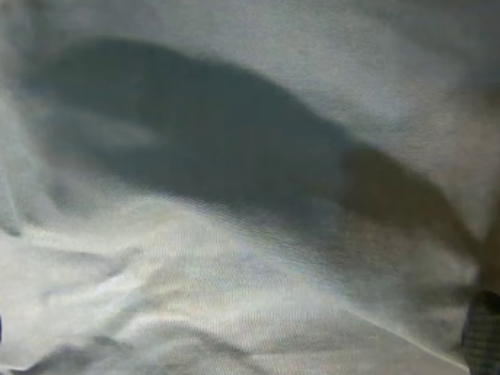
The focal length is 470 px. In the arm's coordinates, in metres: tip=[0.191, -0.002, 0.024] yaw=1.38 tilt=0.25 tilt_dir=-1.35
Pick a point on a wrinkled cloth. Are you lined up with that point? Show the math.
Wrinkled cloth: at (244, 118)
Spot straight below the gripper: (261, 227)
Offset right in the picture ≈ -0.007 m
Offset up in the picture ≈ 0.027 m
Picture right, in the arm's axes = (cos(yaw), sin(yaw)) = (cos(1.38), sin(1.38)) = (0.190, 0.982)
Picture up, in the arm's axes = (-sin(yaw), cos(yaw)) = (-0.982, 0.190)
Move = offset right × picture right + offset up × picture up = -0.007 × (0.190, 0.982) + 0.027 × (-0.982, 0.190) = (-0.028, -0.002) m
New position = tip + move = (0.191, -0.002) + (-0.028, -0.002) = (0.163, -0.004) m
Distance to move = √((-0.028)² + (-0.002)²) = 0.028 m
Lined up (within 0.02 m)? 0.028 ≥ 0.02, so no
